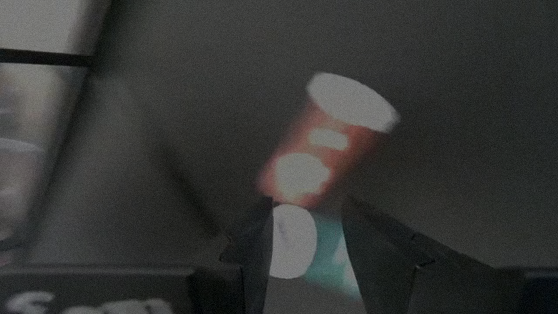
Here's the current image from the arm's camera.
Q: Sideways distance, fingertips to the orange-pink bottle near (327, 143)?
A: My estimate is 1.2 centimeters to the right.
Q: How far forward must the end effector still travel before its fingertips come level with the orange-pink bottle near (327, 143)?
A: Approx. 3.5 centimeters.
